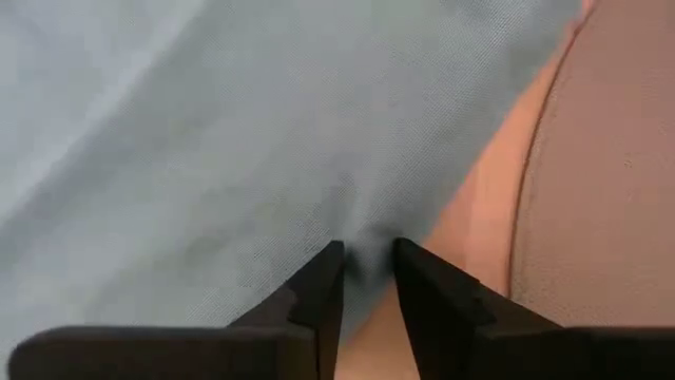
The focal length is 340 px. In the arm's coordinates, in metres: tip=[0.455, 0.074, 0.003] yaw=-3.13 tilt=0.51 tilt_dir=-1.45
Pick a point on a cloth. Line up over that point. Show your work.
Cloth: at (233, 132)
Going straight down, the gripper lands at: (372, 253)
Gap right in the picture ≈ -0.048 m
Gap up in the picture ≈ 0.041 m
Picture right, in the arm's axes = (cos(yaw), sin(yaw)) = (cos(-3.13), sin(-3.13)) = (-1.000, -0.012)
Picture up, in the arm's axes = (-sin(yaw), cos(yaw)) = (0.012, -1.000)
Move = gap right · picture right + gap up · picture up = -0.048 · (-1.000, -0.012) + 0.041 · (0.012, -1.000) = (0.048, -0.040) m
Target = tip + move = (0.455, 0.074) + (0.048, -0.040) = (0.503, 0.034) m
Distance to move = √(0.048² + (-0.040)²) = 0.062 m
Lined up before the move (within 0.02 m)? 0.062 ≥ 0.02, so no
